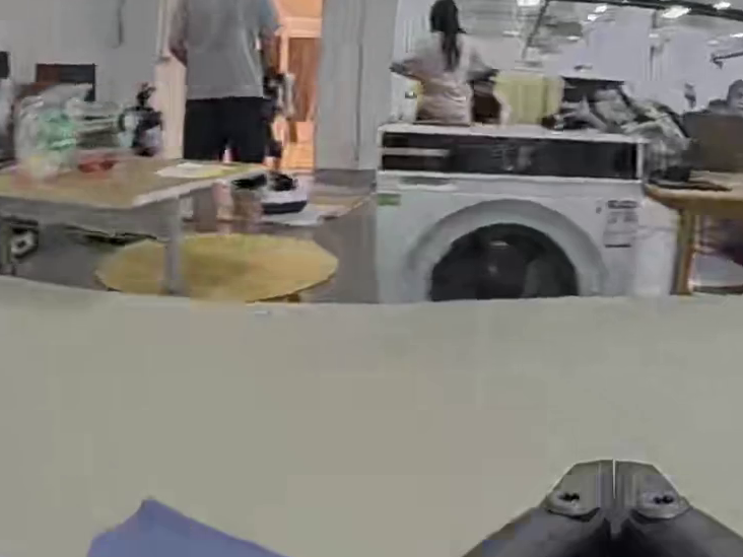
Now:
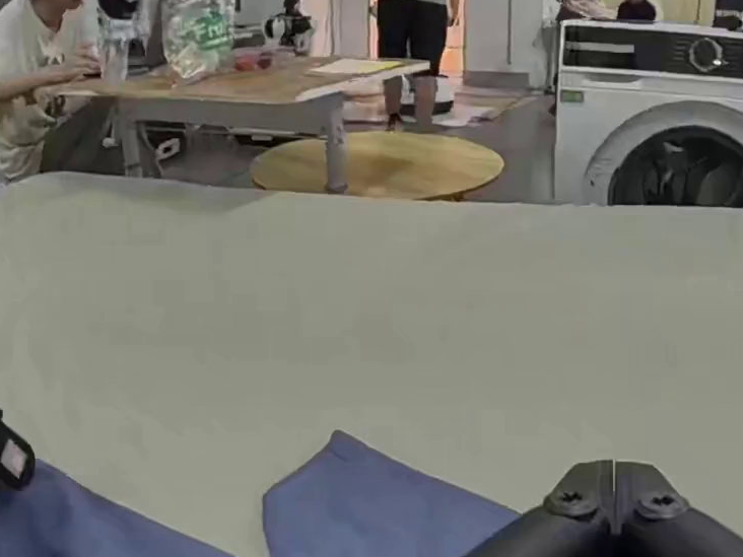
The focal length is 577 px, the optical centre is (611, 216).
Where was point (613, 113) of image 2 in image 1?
[428, 213]
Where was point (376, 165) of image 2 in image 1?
[219, 267]
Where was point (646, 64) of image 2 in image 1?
[458, 166]
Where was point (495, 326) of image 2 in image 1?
[293, 413]
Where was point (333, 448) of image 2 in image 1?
[144, 512]
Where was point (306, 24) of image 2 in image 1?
[156, 120]
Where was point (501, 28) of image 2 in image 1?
[350, 125]
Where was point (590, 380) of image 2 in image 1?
[367, 457]
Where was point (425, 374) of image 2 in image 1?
[228, 454]
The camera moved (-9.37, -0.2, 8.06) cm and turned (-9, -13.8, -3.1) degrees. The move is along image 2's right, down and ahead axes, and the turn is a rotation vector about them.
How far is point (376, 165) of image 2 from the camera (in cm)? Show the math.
Same point in image 1: (219, 267)
Lens distortion: too large to triangulate
Depth by eye ≈ 161.7 cm
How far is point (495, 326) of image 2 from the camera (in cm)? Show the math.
Same point in image 1: (293, 413)
Lens distortion: too large to triangulate
Depth by eye ≈ 53.6 cm
